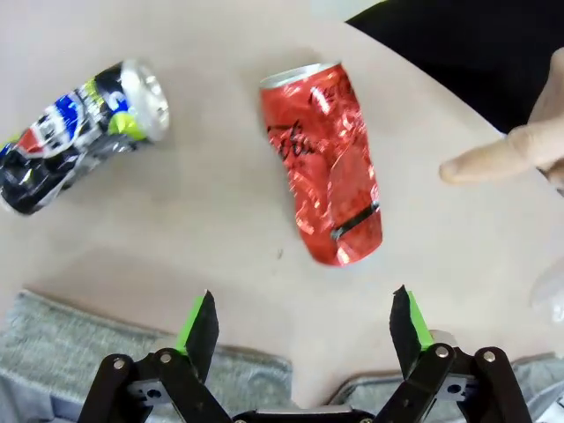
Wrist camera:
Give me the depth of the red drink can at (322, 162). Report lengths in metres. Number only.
0.180
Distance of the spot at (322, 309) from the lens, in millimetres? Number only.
270
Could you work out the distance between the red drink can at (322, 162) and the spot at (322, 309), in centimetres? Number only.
14.5
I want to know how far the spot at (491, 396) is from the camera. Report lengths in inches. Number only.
2.8
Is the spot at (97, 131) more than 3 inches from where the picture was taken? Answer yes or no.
yes
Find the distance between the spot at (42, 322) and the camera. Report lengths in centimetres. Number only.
18.5
